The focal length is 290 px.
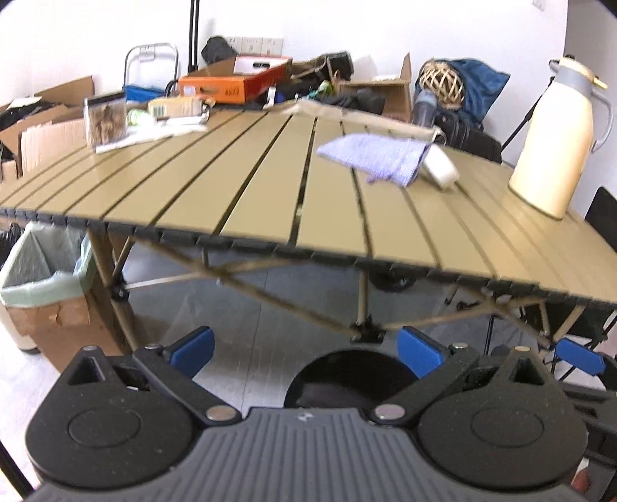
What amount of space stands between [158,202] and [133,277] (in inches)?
29.08

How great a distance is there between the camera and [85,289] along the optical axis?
0.372m

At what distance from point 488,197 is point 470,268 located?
24.8 centimetres

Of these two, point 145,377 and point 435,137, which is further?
point 435,137

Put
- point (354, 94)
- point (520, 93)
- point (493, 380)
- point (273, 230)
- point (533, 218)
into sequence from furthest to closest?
point (520, 93)
point (354, 94)
point (533, 218)
point (273, 230)
point (493, 380)

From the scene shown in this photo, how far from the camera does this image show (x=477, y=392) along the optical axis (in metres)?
0.061

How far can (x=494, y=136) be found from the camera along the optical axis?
1100 millimetres

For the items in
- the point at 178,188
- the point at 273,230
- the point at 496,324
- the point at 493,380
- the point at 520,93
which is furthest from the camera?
the point at 520,93

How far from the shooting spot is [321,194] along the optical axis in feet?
0.960

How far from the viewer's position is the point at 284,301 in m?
0.360

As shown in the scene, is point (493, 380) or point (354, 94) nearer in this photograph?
point (493, 380)

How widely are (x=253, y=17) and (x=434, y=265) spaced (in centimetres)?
125.8

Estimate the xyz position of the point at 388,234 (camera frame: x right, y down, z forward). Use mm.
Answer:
(71, -20, 245)

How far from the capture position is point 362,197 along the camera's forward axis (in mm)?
300

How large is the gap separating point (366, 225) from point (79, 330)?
537 mm

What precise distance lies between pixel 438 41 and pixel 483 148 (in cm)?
56.8

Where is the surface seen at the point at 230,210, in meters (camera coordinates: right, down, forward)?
(-0.068, -0.042, 0.248)

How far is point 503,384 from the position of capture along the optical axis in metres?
0.062

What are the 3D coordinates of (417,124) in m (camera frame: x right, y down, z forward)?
(0.325, -0.392, 0.743)

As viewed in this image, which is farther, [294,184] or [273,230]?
[294,184]

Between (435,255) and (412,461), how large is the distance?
211mm

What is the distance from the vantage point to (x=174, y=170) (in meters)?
0.308

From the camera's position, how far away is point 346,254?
21.5 cm
